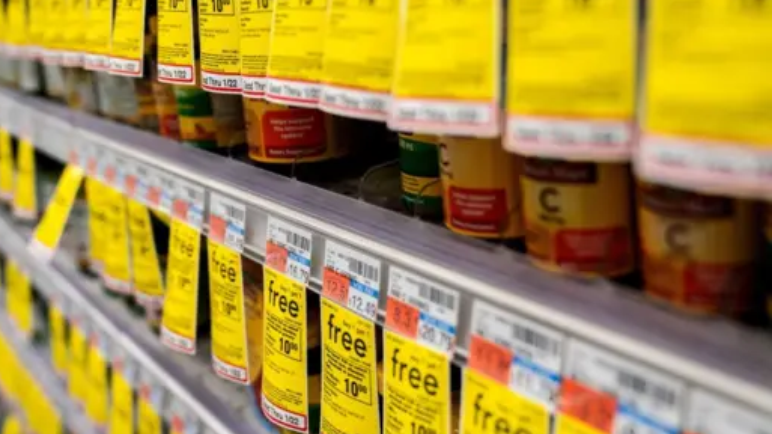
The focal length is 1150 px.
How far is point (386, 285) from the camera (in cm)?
64.7
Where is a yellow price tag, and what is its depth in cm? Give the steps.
Position in the image: (182, 288)
Opposite edges: (179, 350), (184, 222)
Apparent span = √((184 − 179)² + (350 − 222)²) = 128 px
True span ≈ 9.8 cm
Depth = focal length × true span / apparent span = 1150 × 9.8 / 128 = 88.0 cm
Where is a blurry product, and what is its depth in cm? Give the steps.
Position in the image: (699, 249)
Opposite edges: (638, 184), (751, 308)
Apparent span = √((751 − 638)² + (308 − 184)²) = 168 px
True span ≈ 7.5 cm
Depth = focal length × true span / apparent span = 1150 × 7.5 / 168 = 51.3 cm
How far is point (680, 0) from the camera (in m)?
0.449
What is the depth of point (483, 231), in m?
0.616
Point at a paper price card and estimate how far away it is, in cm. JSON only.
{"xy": [574, 9], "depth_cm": 48.2}
